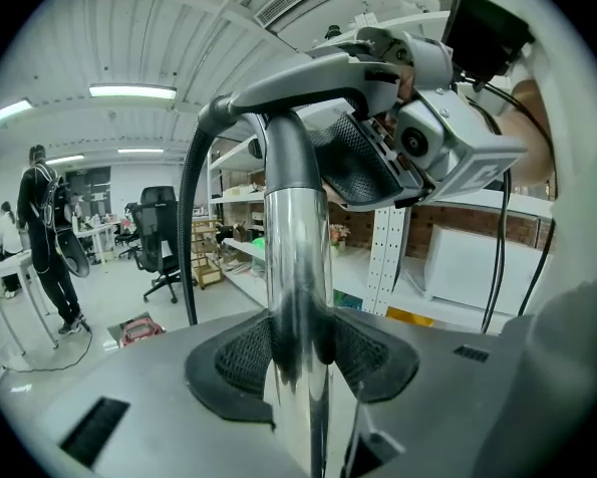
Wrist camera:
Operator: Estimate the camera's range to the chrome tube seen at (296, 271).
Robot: 0.08 metres
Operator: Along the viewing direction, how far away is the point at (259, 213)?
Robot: 1.59 metres
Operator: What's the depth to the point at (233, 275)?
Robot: 1.60 metres
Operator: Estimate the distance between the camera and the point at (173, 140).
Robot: 3.05 metres
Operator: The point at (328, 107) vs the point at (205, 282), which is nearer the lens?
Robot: the point at (328, 107)
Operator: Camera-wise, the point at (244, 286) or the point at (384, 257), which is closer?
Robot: the point at (384, 257)
